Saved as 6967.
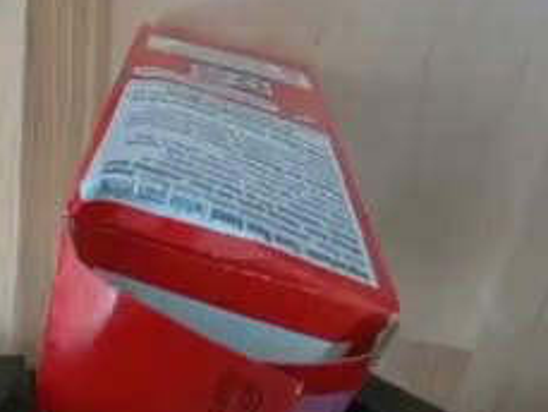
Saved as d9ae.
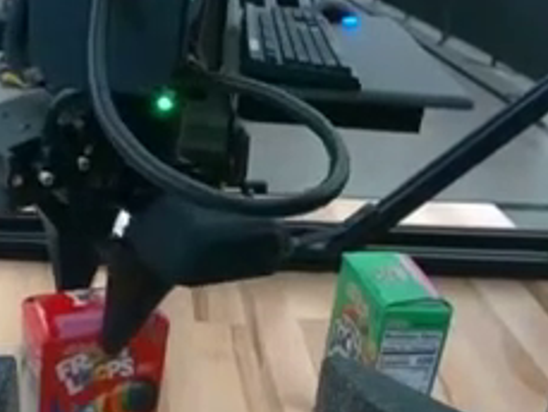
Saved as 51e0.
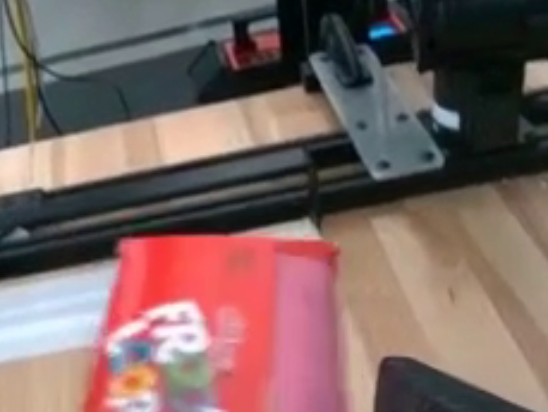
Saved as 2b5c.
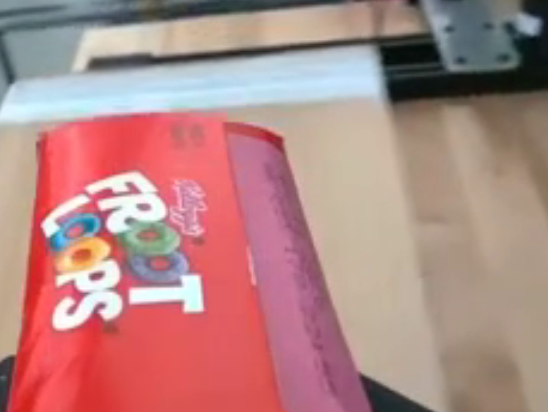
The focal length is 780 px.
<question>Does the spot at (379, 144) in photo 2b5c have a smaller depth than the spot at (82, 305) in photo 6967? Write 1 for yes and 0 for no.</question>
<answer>0</answer>
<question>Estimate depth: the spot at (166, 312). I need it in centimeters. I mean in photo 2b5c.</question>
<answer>8.3</answer>
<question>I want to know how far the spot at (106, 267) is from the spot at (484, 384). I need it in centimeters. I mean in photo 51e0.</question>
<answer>22.9</answer>
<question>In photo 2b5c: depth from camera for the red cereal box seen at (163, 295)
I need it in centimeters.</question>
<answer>8.5</answer>
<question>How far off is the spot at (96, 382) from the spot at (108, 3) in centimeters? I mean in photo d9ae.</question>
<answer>21.8</answer>
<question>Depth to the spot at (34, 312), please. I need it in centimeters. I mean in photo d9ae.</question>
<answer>39.6</answer>
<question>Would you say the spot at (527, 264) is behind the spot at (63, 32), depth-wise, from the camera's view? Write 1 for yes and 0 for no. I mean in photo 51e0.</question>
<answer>0</answer>
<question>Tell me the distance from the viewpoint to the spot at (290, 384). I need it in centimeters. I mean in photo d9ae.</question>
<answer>58.0</answer>
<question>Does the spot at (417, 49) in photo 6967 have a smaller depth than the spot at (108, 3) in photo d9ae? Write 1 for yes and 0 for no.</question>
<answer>1</answer>
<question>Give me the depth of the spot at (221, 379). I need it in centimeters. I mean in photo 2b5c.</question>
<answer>7.7</answer>
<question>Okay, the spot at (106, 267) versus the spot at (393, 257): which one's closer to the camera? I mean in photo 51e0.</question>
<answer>spot at (106, 267)</answer>
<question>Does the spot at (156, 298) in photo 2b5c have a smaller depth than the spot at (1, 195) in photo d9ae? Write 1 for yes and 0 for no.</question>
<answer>1</answer>
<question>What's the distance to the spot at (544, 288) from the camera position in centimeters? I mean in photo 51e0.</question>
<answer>49.7</answer>
